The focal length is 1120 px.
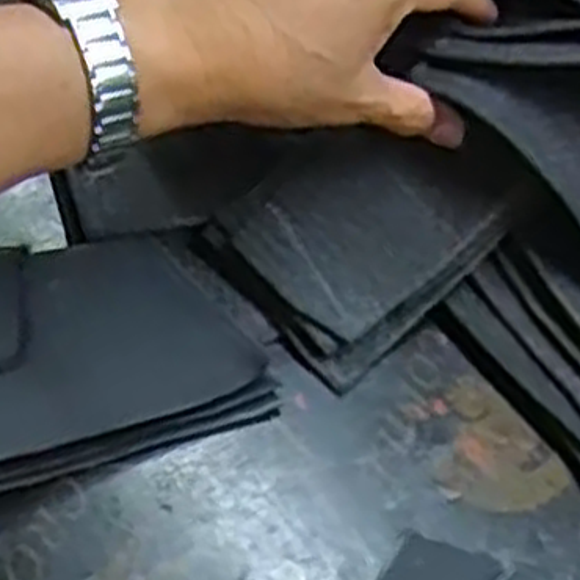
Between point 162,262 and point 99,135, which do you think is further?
point 162,262

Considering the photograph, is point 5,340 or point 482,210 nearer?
point 5,340

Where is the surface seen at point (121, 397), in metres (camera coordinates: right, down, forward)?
(-0.060, 0.038, 0.402)

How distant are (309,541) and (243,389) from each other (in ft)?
0.20

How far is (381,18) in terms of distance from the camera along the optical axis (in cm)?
39.4

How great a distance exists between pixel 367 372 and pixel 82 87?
0.17m

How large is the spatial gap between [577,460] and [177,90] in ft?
0.66

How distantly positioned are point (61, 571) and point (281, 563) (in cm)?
7.4

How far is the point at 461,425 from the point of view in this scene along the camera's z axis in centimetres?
43.6

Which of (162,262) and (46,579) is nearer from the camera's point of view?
(46,579)

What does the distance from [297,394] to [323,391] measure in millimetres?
12

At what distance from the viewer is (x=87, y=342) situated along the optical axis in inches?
16.13

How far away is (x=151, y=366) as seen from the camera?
1.354 feet

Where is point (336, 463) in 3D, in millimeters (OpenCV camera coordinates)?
(17, 63, 420)

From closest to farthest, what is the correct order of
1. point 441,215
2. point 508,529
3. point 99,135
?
point 99,135 < point 508,529 < point 441,215

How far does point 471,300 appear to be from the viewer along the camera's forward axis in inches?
17.97

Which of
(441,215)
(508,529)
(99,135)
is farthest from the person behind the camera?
(441,215)

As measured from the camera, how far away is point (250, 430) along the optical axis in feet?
1.39

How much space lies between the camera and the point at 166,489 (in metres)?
0.41

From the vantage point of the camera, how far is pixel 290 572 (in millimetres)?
391

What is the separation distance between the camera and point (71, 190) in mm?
441

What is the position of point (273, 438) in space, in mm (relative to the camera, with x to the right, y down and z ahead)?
(-6, 55, 424)

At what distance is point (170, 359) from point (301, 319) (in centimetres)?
5.6
